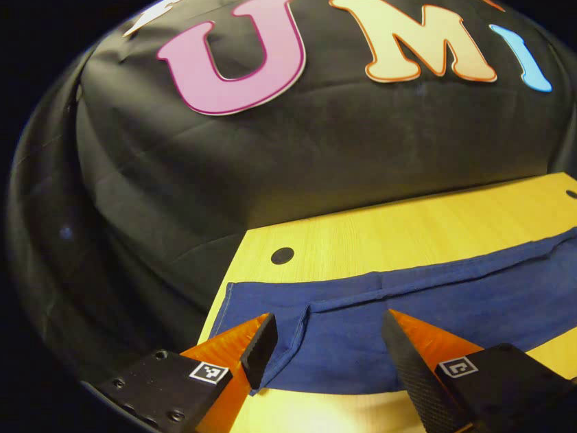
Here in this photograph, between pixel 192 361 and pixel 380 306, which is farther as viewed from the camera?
pixel 380 306

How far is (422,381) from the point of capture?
0.175 feet

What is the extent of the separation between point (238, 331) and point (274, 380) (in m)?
0.142

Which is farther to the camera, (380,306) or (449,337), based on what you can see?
(380,306)

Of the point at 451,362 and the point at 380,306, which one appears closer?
the point at 451,362

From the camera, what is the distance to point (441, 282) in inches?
8.58

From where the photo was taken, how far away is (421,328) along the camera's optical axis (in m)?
0.089

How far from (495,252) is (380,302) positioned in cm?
20.2

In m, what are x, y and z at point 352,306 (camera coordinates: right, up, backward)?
(0.078, -0.130, -0.249)

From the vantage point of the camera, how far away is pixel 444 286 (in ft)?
0.707

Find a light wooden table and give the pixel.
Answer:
(408, 223)

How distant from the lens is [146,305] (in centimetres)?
51.5

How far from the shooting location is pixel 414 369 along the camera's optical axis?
6.5cm

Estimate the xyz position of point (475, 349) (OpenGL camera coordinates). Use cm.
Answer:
(8.2, -7.0, -5.4)

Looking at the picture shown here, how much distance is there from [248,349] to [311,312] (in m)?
0.186

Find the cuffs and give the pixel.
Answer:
(233,303)

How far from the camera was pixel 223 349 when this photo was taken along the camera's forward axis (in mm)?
90

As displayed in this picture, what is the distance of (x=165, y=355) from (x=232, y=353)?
0.035 metres

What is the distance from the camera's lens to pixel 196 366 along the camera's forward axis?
0.064 meters
